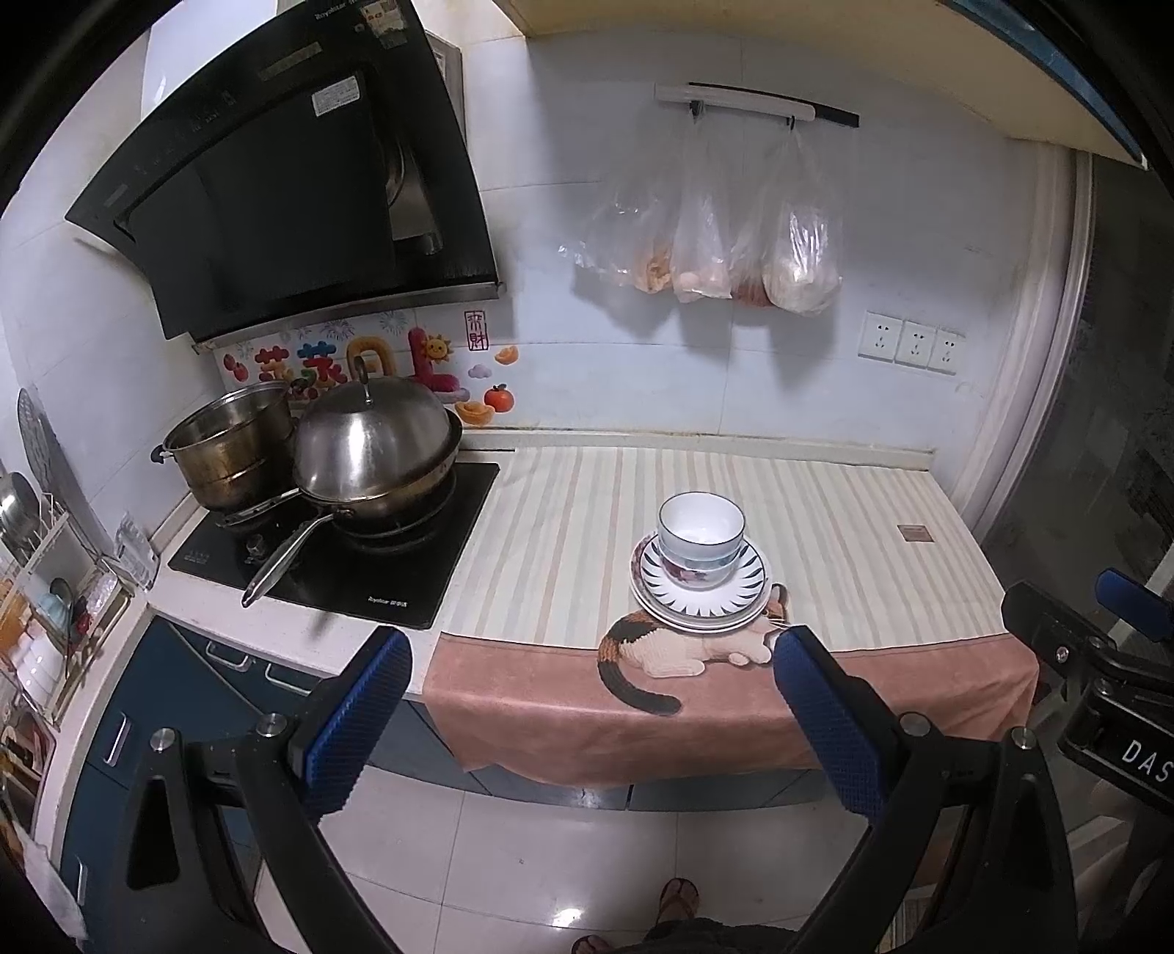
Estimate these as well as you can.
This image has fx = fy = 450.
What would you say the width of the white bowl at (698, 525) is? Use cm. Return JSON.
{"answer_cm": 11.2}
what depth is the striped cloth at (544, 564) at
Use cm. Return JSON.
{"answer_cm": 67.8}
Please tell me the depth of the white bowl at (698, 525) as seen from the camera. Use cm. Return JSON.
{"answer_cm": 58.1}
